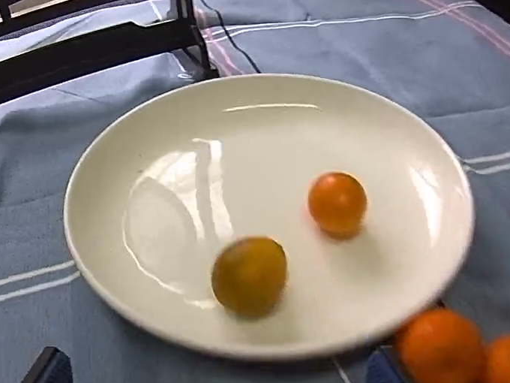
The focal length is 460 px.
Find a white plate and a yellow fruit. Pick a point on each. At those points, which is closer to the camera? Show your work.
White plate: at (214, 163), depth ≈ 33.3 cm
Yellow fruit: at (251, 268), depth ≈ 22.2 cm
Compare the depths: 22.2 < 33.3
Closer: yellow fruit
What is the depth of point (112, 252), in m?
0.270
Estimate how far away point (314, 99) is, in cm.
35.8
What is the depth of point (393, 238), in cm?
26.9
